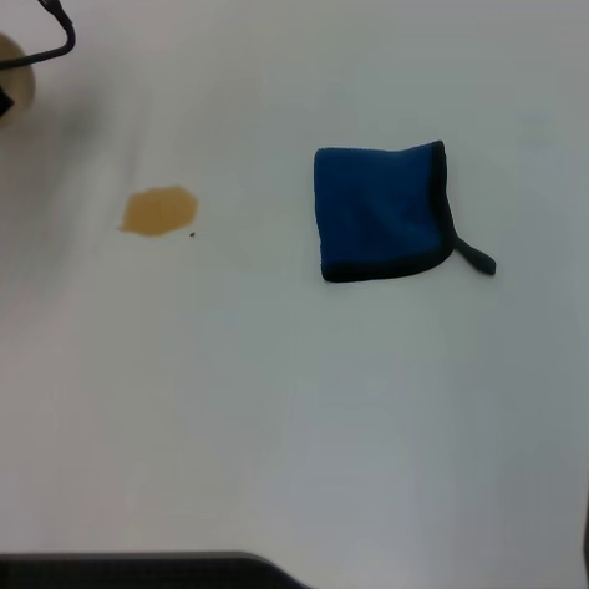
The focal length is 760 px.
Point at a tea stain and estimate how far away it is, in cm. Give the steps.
Location: (157, 209)
Edges: (125, 211), (197, 211)
Apparent span = 197 − 125 = 72 px
Physical span ≈ 5.8 cm
Distance = focal length × physical span ÷ apparent span = 760 × 5.8 ÷ 72 = 61.2 cm
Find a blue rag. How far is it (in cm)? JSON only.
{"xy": [374, 212], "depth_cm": 58.3}
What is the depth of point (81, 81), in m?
0.694
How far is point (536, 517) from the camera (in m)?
0.464
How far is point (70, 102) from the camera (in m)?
0.680
